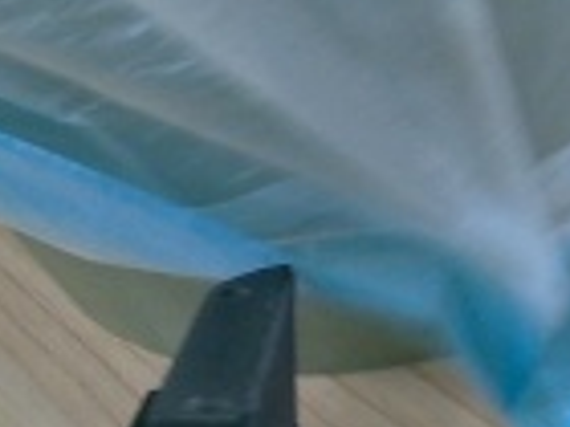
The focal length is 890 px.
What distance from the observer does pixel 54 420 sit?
0.533 feet

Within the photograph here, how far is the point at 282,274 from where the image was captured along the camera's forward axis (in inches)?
4.19

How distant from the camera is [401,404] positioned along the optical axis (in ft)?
0.47

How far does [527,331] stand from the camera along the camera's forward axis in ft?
0.40

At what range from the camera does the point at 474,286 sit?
0.12 meters

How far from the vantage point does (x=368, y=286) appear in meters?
0.14

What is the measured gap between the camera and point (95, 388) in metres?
0.17

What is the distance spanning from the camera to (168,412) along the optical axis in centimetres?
7.4
